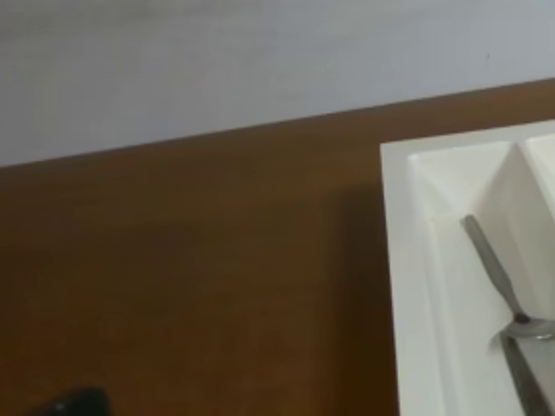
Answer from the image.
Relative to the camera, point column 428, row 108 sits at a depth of 0.583 metres.
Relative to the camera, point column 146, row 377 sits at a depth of 0.376 metres.
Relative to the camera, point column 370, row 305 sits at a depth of 0.376 metres.
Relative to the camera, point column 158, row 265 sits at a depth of 0.465 metres.
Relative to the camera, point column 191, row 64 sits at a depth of 0.625 metres.
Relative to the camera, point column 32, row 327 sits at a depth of 0.441 metres.
